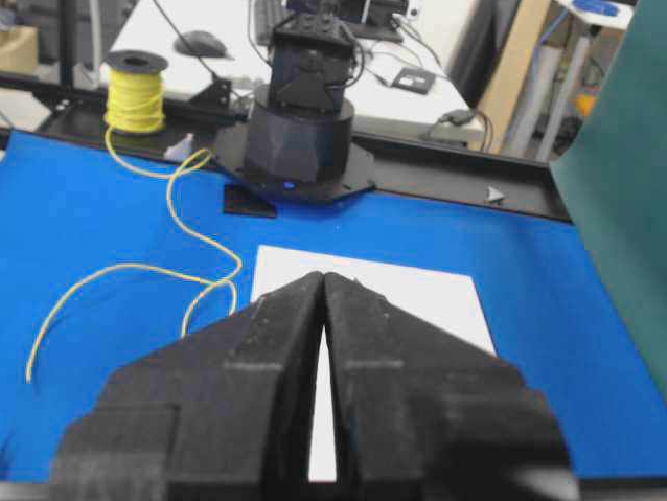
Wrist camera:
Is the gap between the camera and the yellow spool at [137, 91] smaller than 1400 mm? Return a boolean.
true
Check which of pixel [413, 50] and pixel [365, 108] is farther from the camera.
pixel [413, 50]
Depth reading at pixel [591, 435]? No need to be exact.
~517 mm
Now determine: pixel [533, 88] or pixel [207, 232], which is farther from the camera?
pixel [533, 88]
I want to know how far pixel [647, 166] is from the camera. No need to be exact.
~627 mm
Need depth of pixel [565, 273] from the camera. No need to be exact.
~721 mm
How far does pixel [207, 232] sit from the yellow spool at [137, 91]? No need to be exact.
~248 mm
